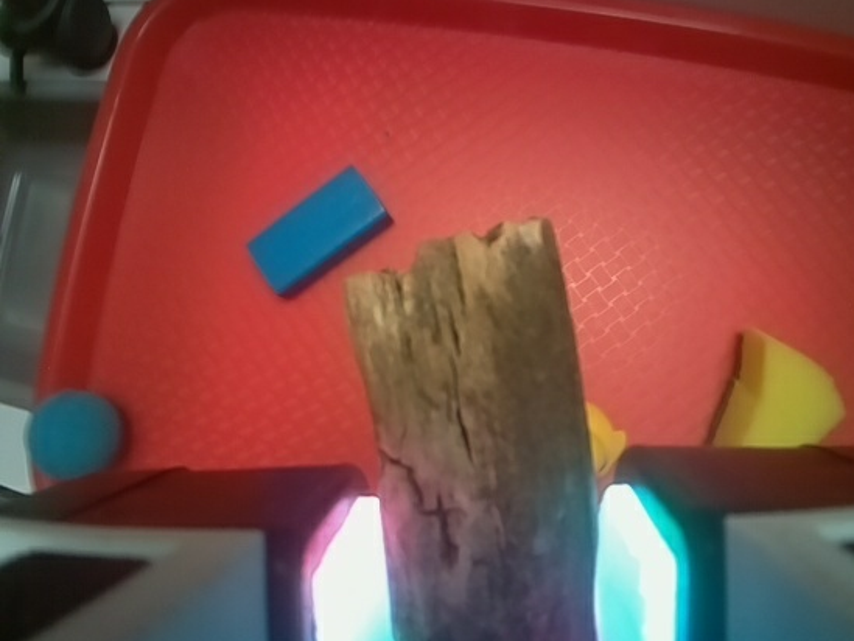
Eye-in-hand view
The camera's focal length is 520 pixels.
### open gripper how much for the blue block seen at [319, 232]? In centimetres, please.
roughly 3.2cm

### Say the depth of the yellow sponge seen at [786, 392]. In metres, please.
roughly 0.186m

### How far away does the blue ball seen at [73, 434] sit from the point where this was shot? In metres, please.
roughly 0.222m

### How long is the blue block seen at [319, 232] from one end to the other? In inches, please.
roughly 2.5in

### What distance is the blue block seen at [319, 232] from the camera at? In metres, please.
roughly 0.229m

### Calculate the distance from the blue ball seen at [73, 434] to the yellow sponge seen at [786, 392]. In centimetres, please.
roughly 30.3cm

